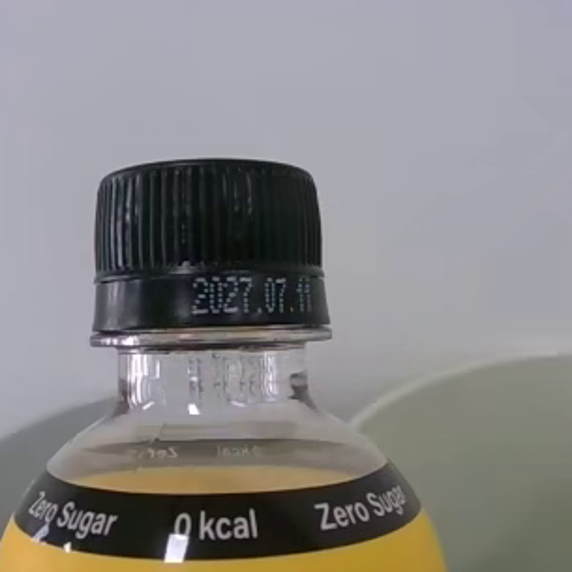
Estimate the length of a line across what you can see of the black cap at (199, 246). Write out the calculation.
Physical size ≈ 3.2 cm
Endpoints: (97, 250), (320, 242)
Size in the image = √((320 - 97)² + (250 - 242)²) = 223 px
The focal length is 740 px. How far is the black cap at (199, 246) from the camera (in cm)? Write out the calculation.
Depth = focal length · physical size / size in the image = 740 · 3.2 / 223 = 10.6 cm
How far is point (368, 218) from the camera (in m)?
0.37
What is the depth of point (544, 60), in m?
0.31
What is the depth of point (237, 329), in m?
0.10
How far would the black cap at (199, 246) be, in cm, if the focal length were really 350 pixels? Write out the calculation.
Depth = focal length · physical size / size in the image = 350 · 3.2 / 223 = 5.0 cm
